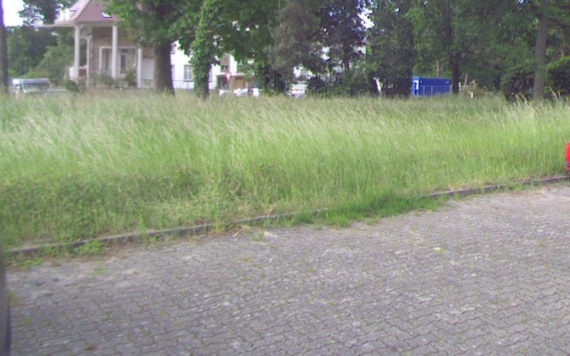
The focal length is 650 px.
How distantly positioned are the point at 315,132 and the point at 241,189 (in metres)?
2.29

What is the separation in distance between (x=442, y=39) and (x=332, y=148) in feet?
157

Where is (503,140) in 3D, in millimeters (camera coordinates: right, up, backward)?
(3754, 581, -10905)

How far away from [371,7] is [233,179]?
5006 centimetres

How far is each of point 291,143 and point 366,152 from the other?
1170mm

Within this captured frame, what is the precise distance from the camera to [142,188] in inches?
316

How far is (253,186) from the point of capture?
812 cm

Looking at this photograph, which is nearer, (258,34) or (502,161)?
(502,161)

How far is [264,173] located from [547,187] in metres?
4.44

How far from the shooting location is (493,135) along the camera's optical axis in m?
11.6

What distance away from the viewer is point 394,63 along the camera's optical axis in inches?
2199

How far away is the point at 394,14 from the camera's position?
55101mm

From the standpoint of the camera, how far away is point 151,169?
27.7ft

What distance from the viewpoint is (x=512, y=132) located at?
38.0ft

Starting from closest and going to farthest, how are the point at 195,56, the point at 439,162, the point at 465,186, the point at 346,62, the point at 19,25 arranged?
the point at 465,186, the point at 439,162, the point at 195,56, the point at 19,25, the point at 346,62

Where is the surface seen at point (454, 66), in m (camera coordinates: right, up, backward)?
(14.75, 9.26, -55.41)

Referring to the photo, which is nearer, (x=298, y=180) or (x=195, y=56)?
(x=298, y=180)

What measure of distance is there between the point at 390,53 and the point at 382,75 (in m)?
2.35

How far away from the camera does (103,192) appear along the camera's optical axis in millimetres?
7249

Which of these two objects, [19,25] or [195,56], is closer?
[195,56]

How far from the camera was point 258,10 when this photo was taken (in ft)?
96.3

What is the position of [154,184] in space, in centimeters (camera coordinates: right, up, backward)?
(-152, -5, -820)

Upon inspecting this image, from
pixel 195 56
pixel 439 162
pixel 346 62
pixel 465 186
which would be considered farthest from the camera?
pixel 346 62
